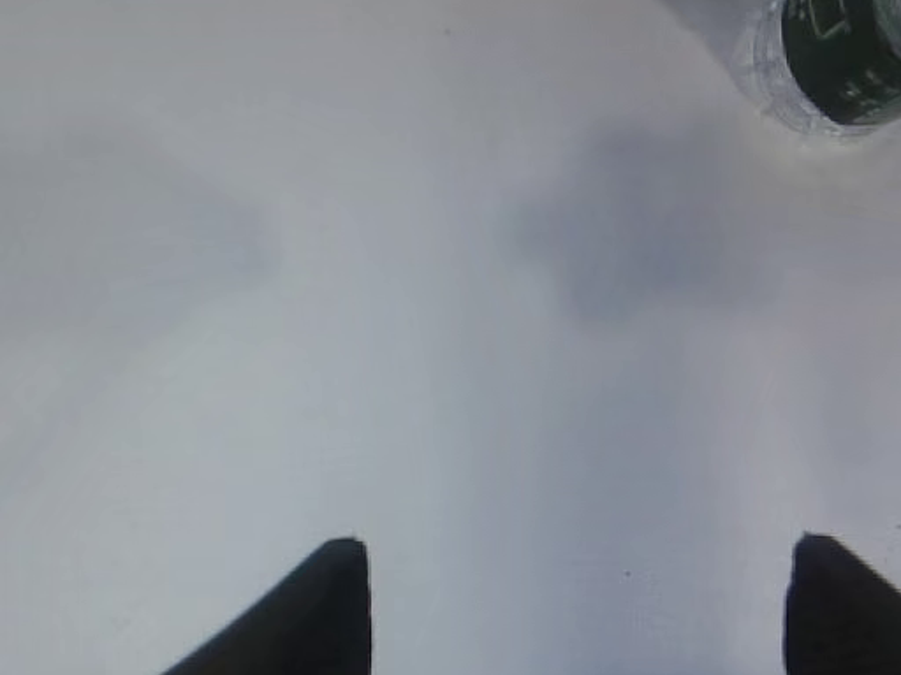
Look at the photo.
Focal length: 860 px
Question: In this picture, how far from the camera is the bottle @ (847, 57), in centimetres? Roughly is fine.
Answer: 26 cm

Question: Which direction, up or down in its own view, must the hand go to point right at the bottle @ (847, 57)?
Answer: up

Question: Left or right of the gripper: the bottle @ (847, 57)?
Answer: right

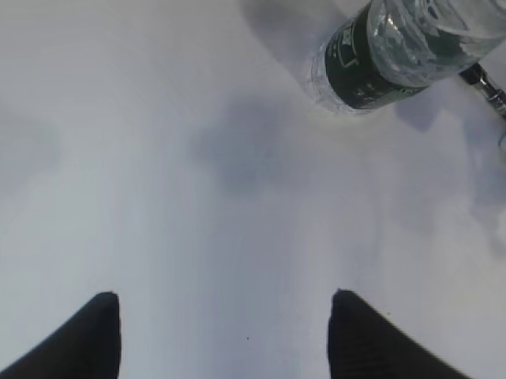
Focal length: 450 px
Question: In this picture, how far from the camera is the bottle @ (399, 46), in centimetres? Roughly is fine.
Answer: 22 cm

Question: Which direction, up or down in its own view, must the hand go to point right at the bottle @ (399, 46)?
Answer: up

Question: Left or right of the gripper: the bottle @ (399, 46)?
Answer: right

